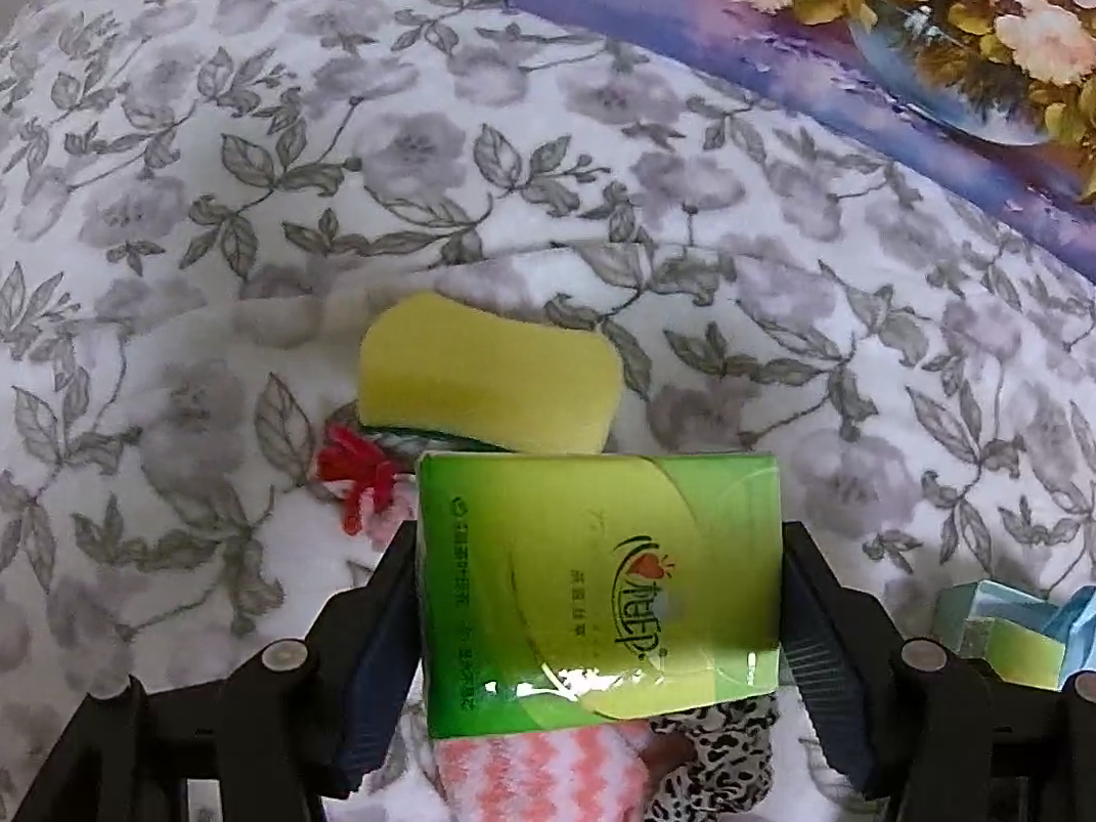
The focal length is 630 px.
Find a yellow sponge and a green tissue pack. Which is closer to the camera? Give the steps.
Yellow sponge: pixel (488, 385), depth ~ 21.8 cm
Green tissue pack: pixel (600, 577), depth ~ 9.6 cm
Compare the depths: 9.6 < 21.8
Answer: green tissue pack
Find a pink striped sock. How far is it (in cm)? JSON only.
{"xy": [549, 804], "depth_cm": 18.6}
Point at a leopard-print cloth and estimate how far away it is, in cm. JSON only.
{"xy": [714, 764], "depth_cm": 18.5}
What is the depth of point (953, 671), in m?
0.070
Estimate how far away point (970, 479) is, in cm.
30.1
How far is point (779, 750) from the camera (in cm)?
22.8
